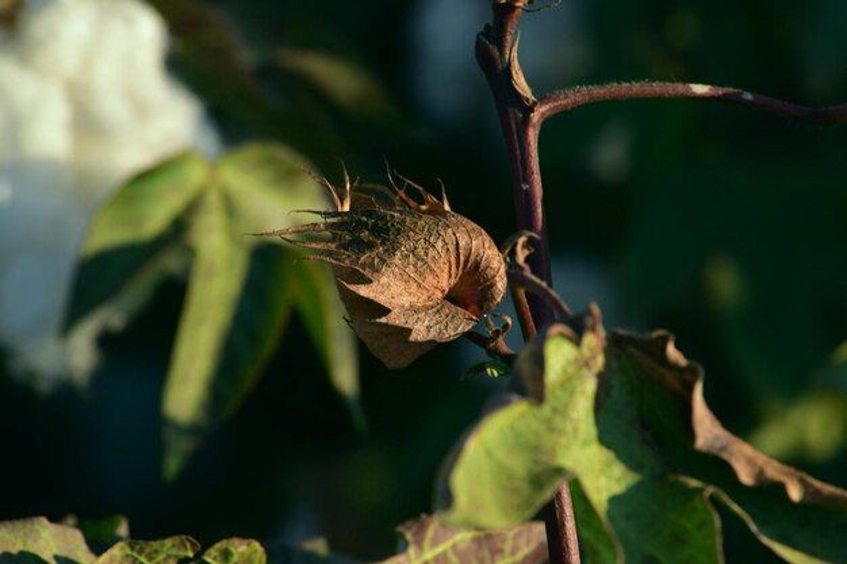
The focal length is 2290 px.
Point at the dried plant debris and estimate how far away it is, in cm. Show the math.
Position in the image: (405, 265)
Opposite edges: (310, 211), (481, 314)
Size in the image = √((481 - 310)² + (314 - 211)²) = 200 px
Actual size ≈ 3.4 cm
Depth = focal length × actual size / size in the image = 2290 × 3.4 / 200 = 38.9 cm
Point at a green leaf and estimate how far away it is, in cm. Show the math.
Position in the image: (241, 295)
Opposite edges: (173, 476), (279, 146)
Size in the image = √((279 - 173)² + (476 - 146)²) = 347 px
Actual size ≈ 10.5 cm
Depth = focal length × actual size / size in the image = 2290 × 10.5 / 347 = 69.3 cm
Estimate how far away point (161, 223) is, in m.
0.688
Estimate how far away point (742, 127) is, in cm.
91.9
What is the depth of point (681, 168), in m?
0.885
